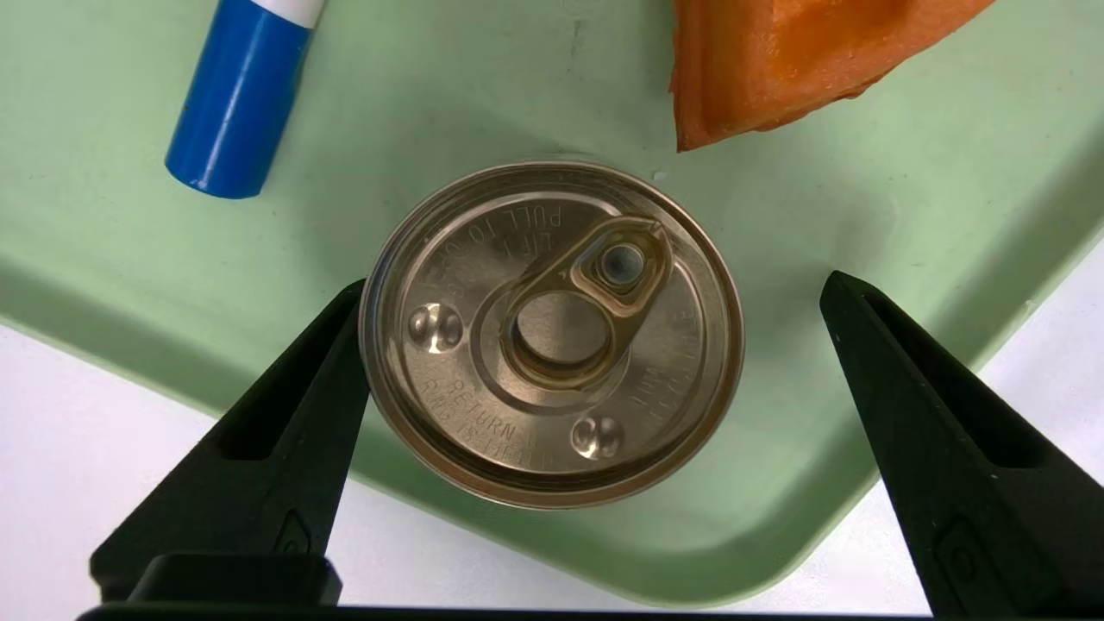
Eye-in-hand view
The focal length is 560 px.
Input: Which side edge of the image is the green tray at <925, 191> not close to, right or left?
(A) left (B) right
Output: A
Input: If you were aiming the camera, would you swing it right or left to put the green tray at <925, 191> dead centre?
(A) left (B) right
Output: B
